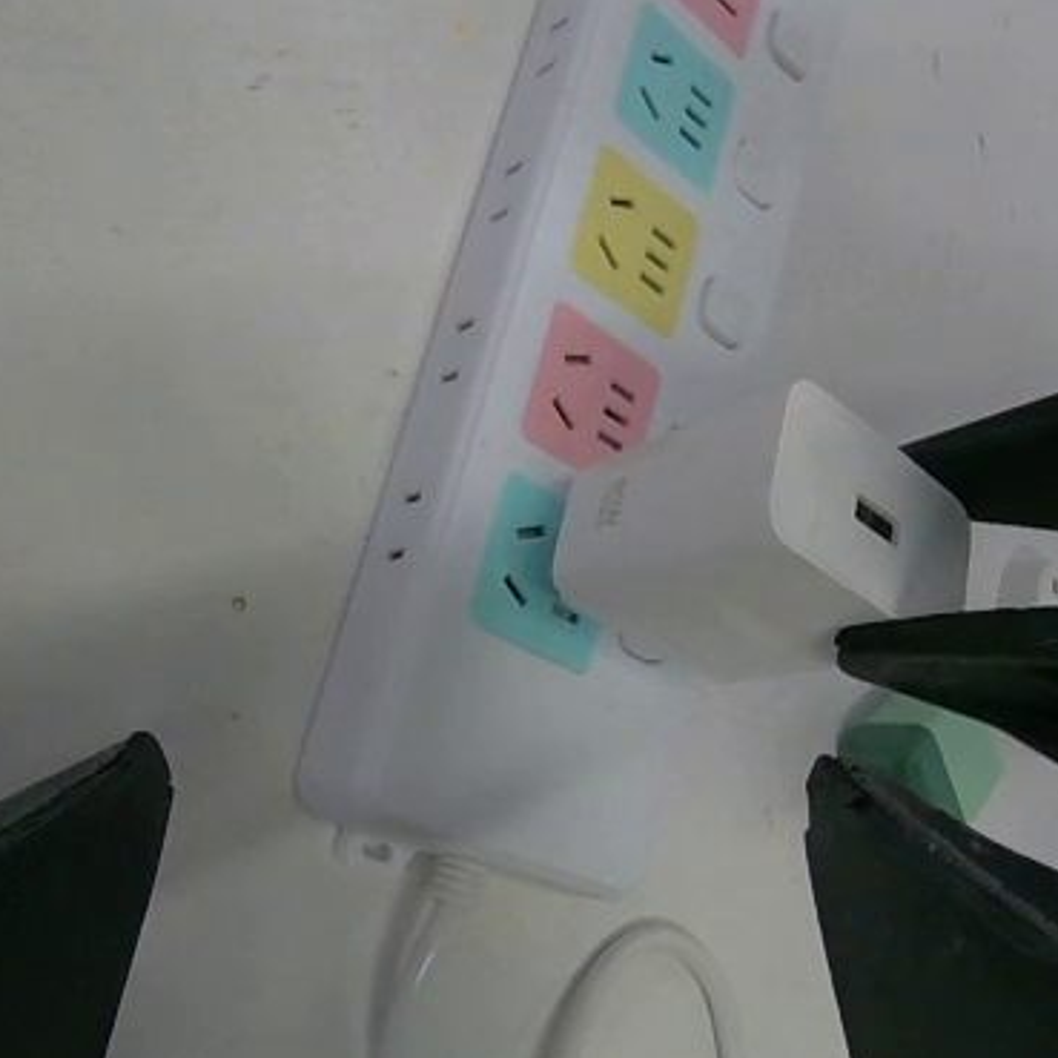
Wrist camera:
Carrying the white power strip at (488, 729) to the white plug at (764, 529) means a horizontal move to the right in the frame.
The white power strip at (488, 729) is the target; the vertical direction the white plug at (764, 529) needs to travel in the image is down.
